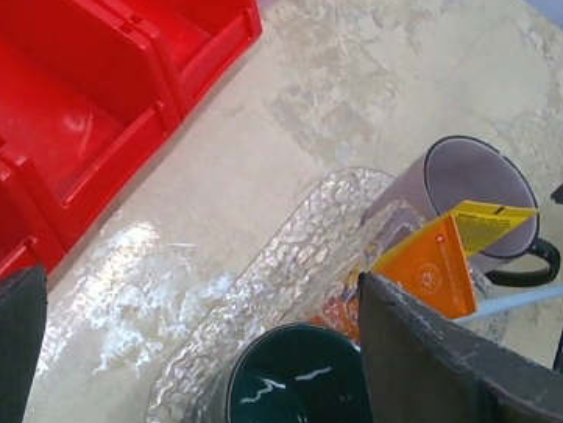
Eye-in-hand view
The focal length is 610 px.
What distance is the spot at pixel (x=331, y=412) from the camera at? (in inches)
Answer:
13.6 inches
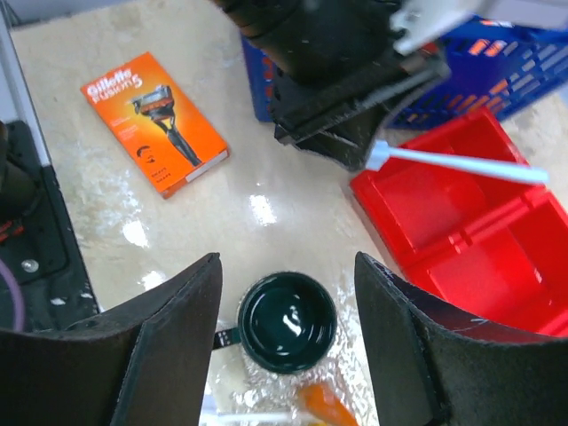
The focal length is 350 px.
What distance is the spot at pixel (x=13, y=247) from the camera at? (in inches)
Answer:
14.9 inches
